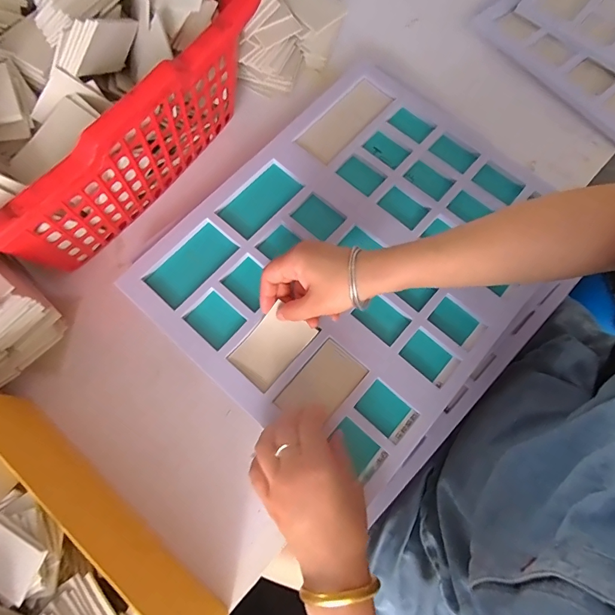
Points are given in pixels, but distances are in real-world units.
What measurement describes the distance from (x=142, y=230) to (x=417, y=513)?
1.546 feet

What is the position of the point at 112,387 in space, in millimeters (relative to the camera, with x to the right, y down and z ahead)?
(-233, 95, 478)

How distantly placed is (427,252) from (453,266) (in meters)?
0.027

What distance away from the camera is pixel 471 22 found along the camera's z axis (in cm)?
58.1

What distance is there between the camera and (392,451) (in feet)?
1.291

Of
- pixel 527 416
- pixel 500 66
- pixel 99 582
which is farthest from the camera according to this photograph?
pixel 500 66

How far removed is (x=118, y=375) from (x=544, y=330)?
1.684ft

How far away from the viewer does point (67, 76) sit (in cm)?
36.2

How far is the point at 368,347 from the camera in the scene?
0.421m

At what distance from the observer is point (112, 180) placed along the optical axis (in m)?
0.406

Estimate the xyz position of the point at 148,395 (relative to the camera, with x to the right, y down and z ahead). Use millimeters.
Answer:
(-195, 108, 492)

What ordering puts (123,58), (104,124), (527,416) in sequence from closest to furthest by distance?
(104,124), (527,416), (123,58)

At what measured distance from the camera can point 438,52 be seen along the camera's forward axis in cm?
60.6

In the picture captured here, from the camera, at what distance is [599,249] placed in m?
0.302

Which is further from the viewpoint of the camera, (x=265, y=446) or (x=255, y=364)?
(x=255, y=364)

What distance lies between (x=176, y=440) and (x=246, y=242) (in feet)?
0.830

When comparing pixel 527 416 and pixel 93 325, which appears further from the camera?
pixel 93 325

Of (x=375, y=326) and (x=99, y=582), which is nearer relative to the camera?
(x=99, y=582)

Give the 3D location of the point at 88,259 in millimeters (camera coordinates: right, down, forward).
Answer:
(-262, -57, 480)

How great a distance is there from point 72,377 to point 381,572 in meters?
0.405

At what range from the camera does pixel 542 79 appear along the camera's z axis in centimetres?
56.1

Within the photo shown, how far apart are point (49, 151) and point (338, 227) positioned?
29.7 cm

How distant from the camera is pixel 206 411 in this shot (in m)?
0.503
